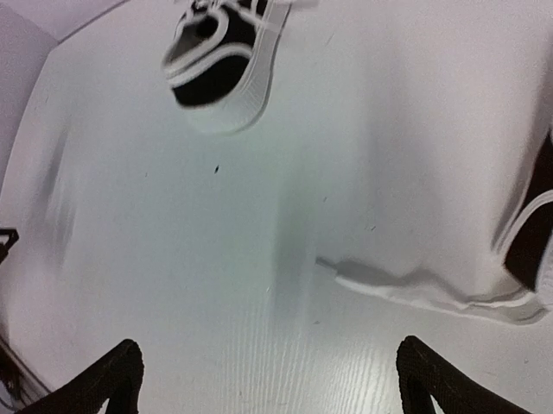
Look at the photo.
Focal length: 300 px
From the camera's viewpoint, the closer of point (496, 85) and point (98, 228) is point (496, 85).
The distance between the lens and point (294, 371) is 19.9 centimetres.
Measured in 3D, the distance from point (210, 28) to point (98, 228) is 25.1 centimetres.
